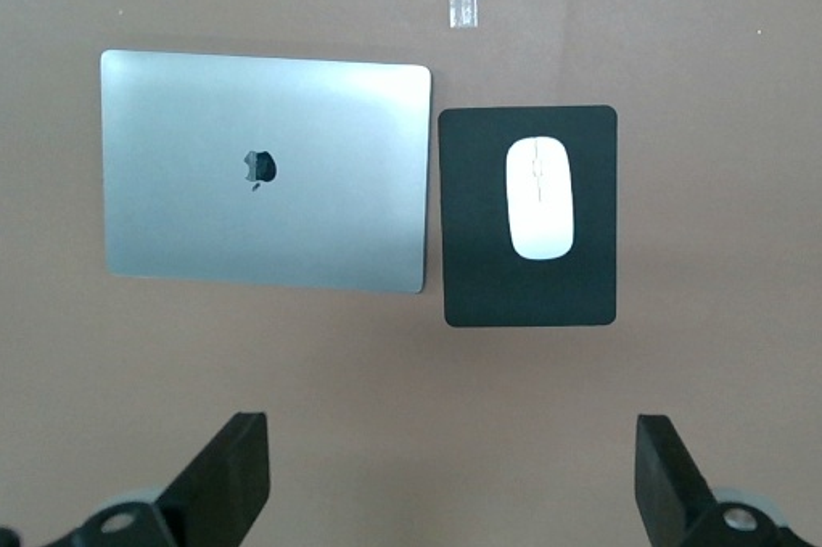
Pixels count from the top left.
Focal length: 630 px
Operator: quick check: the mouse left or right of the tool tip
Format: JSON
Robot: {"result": "right"}
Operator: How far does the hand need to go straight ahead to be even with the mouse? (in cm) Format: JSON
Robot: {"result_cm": 41.5}
